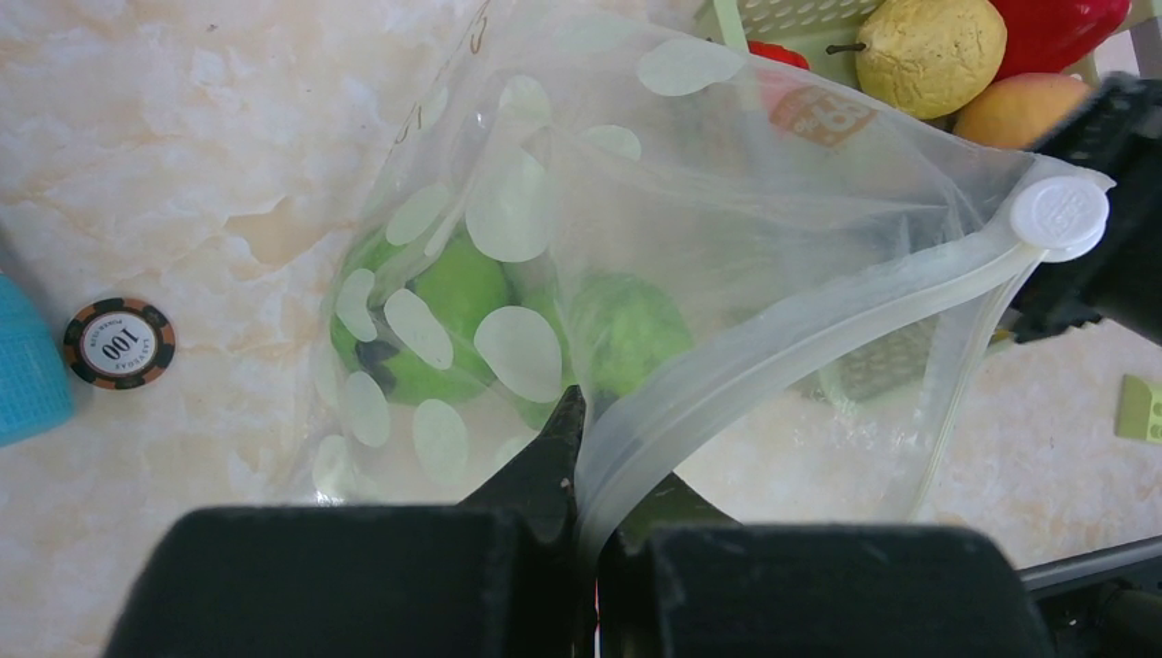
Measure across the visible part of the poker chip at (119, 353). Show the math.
Real size ≈ 4.0 cm
Edge pixels: (119, 298), (119, 390)
Apparent size = 390 - 298 = 92 px
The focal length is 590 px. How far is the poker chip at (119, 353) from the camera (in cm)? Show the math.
Distance from the camera = focal length · real size / apparent size = 590 · 4.0 / 92 = 25.7 cm
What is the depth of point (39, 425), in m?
0.223
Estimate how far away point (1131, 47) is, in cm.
45.1
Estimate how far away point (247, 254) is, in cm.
27.1
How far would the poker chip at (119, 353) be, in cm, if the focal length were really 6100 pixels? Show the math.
Distance from the camera = focal length · real size / apparent size = 6100 · 4.0 / 92 = 265.2 cm
